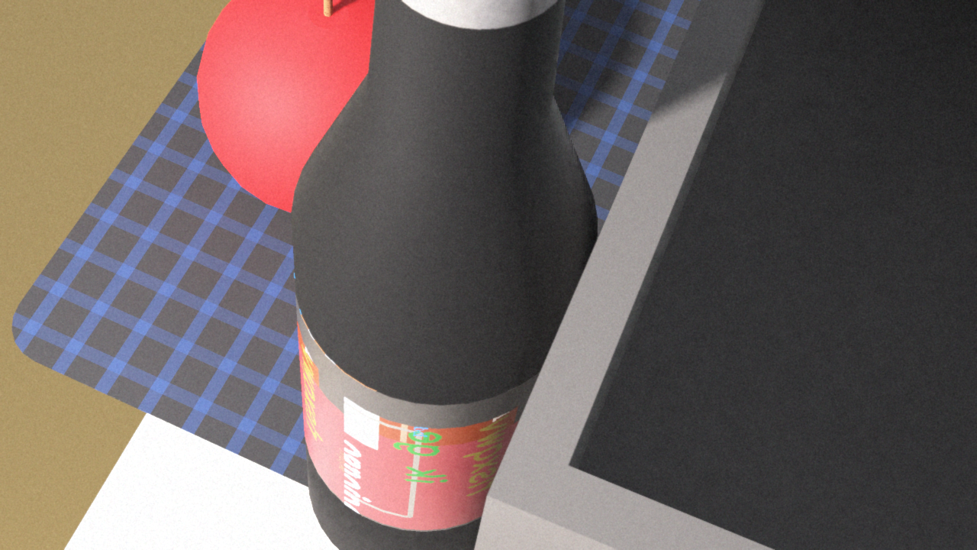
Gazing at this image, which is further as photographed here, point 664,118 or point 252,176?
point 252,176

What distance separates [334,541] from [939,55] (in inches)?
10.34

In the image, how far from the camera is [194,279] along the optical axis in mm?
427

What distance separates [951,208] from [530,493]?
281mm

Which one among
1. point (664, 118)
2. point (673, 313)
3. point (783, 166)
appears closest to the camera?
point (664, 118)

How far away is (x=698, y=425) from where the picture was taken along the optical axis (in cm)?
41.5

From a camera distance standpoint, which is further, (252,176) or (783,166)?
(783,166)

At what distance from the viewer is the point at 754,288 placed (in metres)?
0.439

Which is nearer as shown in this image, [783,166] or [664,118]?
[664,118]

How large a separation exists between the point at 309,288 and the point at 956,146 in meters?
0.274

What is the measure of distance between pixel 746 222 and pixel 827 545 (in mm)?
105

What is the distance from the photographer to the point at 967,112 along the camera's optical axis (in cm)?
47.9

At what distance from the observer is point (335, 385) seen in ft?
0.981

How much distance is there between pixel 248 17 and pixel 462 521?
149mm

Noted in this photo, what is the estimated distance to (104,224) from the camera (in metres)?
0.433

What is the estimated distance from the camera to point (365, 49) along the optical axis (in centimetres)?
38.9

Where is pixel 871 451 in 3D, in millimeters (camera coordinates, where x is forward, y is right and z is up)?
(415, 110, -51)

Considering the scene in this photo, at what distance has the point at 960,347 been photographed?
435 millimetres

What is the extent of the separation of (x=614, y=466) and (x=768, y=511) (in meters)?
0.045

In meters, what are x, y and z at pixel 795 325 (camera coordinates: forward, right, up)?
(0.434, 0.092, -0.015)

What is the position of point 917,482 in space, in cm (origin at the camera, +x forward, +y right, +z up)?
(41.2, 12.2, -5.9)

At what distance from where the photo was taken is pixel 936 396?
16.77 inches

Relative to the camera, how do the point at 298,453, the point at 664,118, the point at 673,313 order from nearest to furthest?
the point at 664,118
the point at 298,453
the point at 673,313
